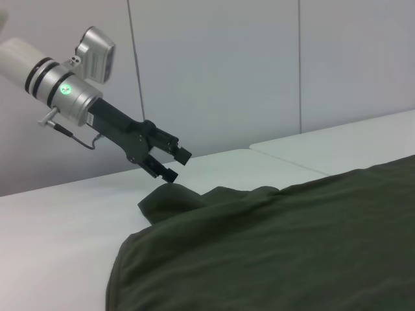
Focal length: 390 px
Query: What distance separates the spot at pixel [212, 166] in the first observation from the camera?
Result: 775 mm
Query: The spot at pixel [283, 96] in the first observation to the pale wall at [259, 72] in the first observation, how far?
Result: 88 mm
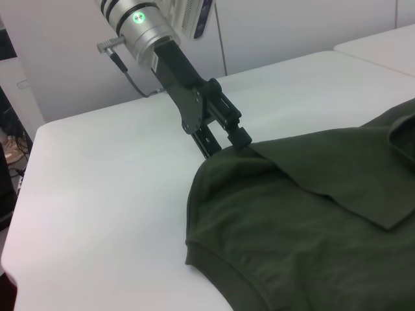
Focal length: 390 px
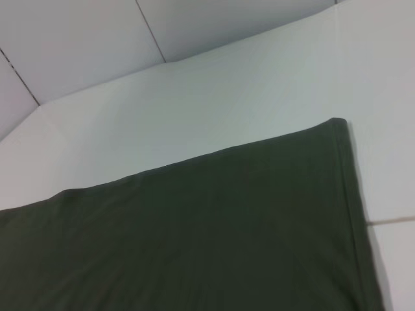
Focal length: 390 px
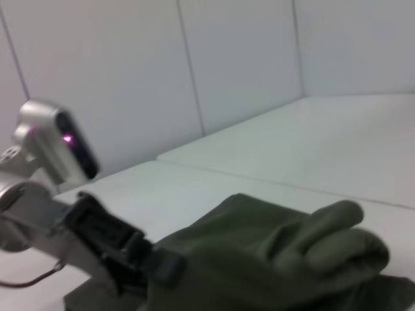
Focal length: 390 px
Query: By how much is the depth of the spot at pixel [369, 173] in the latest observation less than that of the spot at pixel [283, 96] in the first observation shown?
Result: 377 mm
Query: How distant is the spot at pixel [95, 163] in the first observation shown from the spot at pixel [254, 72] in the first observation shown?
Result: 412 mm
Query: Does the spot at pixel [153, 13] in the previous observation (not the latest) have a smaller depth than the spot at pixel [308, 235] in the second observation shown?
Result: Nope
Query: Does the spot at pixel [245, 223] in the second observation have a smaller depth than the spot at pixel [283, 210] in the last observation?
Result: Yep
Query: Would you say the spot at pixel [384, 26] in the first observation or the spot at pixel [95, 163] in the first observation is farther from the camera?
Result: The spot at pixel [384, 26] in the first observation
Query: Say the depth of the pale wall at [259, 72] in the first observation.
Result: 920 mm
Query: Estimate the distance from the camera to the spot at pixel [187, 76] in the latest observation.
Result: 1008 mm
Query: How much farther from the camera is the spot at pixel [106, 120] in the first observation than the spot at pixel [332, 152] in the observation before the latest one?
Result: 198 mm
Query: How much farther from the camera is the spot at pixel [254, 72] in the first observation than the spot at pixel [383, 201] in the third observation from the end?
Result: 562 mm
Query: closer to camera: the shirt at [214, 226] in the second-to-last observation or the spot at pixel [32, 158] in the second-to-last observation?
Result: The shirt at [214, 226] in the second-to-last observation
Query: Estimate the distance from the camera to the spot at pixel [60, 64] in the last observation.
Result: 835 mm
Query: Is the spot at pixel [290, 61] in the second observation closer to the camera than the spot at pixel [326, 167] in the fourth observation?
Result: Nope
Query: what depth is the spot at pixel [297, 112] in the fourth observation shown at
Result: 1106 mm
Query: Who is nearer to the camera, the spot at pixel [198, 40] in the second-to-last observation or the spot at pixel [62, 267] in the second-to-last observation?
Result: The spot at pixel [62, 267] in the second-to-last observation
